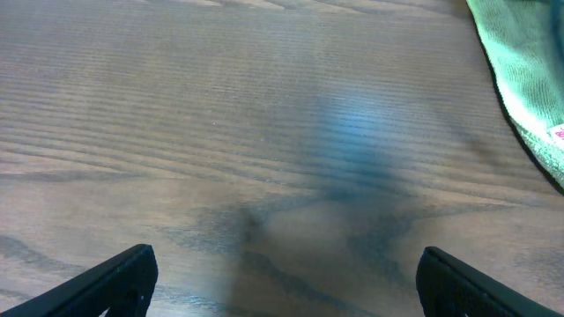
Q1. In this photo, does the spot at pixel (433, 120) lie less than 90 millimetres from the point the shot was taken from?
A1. No.

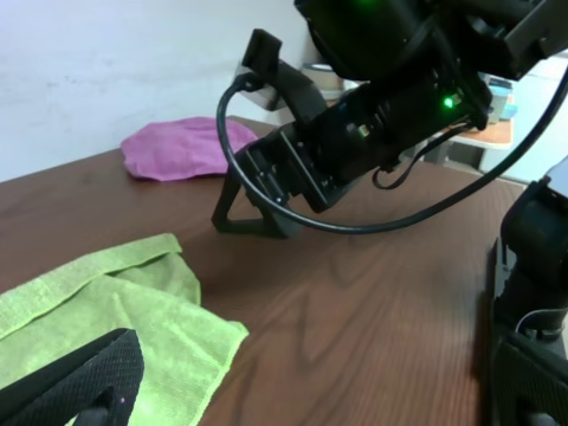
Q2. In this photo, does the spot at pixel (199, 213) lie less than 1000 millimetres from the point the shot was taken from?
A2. Yes.

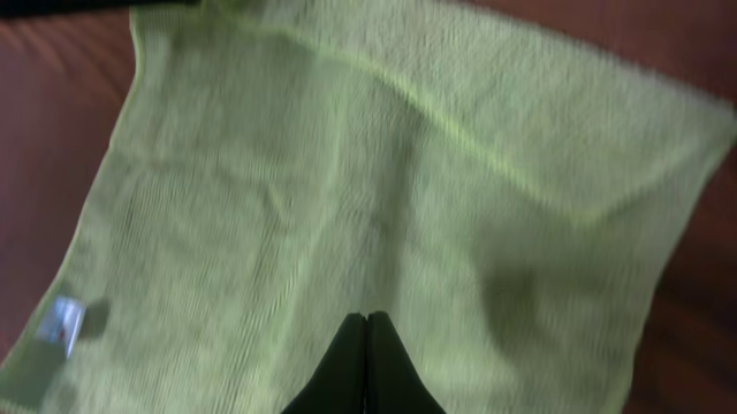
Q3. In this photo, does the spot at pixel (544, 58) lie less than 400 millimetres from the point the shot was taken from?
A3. Yes.

